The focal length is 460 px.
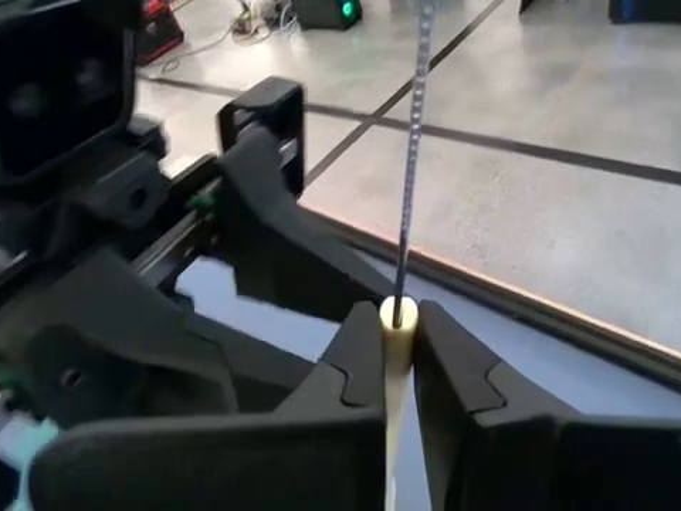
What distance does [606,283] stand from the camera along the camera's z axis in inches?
53.60

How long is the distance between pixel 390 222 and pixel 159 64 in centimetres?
316.9

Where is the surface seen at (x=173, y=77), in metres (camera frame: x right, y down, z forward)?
(-1.345, -1.439, 3.763)

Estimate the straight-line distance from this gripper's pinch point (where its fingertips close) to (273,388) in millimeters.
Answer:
36

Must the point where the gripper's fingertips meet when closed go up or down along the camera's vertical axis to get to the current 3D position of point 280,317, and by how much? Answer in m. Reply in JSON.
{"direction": "down", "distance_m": 0.054}

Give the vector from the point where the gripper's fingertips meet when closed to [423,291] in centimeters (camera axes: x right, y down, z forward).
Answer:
(7.9, 2.1, 40.3)

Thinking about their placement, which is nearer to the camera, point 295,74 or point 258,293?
point 258,293

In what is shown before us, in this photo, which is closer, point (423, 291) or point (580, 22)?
point (423, 291)

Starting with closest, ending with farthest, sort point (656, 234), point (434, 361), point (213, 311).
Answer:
1. point (434, 361)
2. point (213, 311)
3. point (656, 234)

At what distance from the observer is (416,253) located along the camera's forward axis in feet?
1.75

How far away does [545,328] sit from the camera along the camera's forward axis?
0.43 meters

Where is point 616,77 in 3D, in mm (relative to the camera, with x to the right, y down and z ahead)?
(1260, -812, 2065)

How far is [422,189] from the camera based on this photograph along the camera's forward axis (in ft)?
6.29

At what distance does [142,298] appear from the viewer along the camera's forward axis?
0.12 m

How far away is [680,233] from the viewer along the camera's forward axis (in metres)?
1.41

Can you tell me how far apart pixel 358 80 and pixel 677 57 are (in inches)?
63.87

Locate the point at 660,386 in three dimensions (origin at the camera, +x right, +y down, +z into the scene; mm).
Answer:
(266, 109, 373)

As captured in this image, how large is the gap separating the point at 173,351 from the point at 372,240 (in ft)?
1.51

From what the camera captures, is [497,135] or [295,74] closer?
[497,135]

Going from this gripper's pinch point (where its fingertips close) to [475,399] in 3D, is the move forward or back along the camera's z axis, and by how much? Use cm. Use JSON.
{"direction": "back", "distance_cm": 4.5}

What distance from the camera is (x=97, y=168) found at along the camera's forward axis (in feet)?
0.43

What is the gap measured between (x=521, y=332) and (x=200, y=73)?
12.605 feet

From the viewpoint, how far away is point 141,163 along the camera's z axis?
5.49 inches

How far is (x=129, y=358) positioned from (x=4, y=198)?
5.7 cm

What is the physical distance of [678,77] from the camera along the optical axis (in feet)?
6.38

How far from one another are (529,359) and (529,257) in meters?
1.18

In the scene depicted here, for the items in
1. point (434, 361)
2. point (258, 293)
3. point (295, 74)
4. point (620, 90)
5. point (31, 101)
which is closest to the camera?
point (434, 361)
